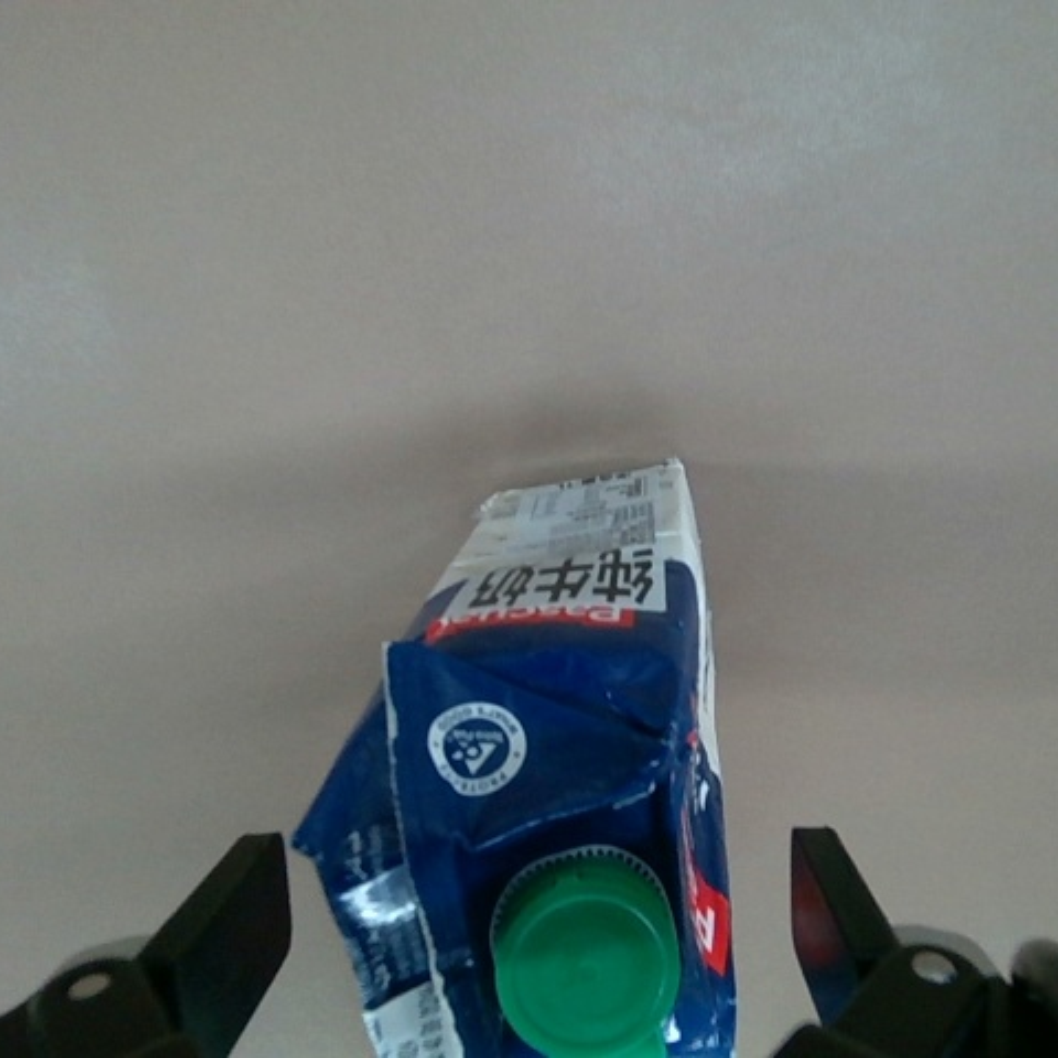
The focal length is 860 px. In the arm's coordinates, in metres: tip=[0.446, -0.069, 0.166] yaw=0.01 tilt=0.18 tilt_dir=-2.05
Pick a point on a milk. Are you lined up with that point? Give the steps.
Milk: pixel (549, 730)
Where the gripper would land: (539, 842)
Offset right in the picture ≈ 0.003 m
Offset up in the picture ≈ 0.027 m
Picture right, in the arm's axes = (cos(yaw), sin(yaw)) = (cos(0.01), sin(0.01)) = (1.000, 0.010)
Picture up, in the arm's axes = (-sin(yaw), cos(yaw)) = (-0.010, 1.000)
Move = offset right · picture right + offset up · picture up = 0.003 · (1.000, 0.010) + 0.027 · (-0.010, 1.000) = (0.003, 0.027) m
Goal = tip + move = (0.446, -0.069) + (0.003, 0.027) = (0.449, -0.042) m
Distance to move = √(0.003² + 0.027²) = 0.027 m
Lined up (within 0.02 m)? 0.027 ≥ 0.02, so no
